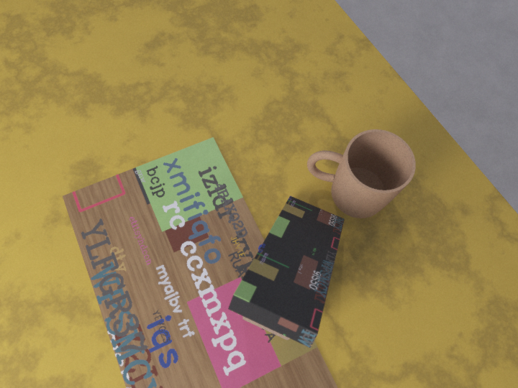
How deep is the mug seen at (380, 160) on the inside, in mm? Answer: 85 mm.
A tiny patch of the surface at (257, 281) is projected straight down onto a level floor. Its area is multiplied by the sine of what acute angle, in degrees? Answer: 48 degrees.
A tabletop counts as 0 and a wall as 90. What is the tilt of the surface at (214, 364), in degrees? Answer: 0 degrees.
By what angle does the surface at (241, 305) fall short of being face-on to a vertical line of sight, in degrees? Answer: 48 degrees.
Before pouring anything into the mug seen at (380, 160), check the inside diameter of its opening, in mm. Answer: 70 mm.
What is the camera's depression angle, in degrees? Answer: 68 degrees.
